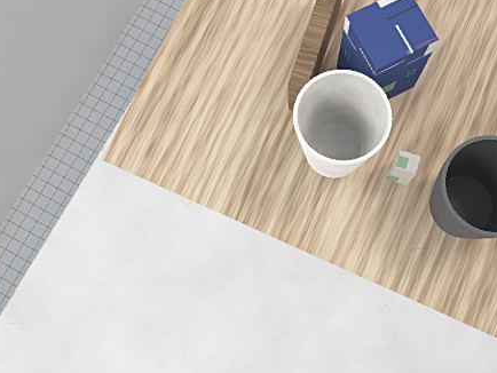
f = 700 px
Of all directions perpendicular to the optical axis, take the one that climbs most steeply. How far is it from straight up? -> 79°.
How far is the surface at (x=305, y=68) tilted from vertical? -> 89°.
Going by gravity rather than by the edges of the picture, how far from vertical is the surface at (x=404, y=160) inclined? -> 89°.
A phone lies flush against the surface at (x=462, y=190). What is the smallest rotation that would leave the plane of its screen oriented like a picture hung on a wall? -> 90°.
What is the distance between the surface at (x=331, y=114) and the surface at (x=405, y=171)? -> 3.5 inches.
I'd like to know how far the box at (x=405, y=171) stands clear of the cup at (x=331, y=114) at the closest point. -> 0.8 inches.
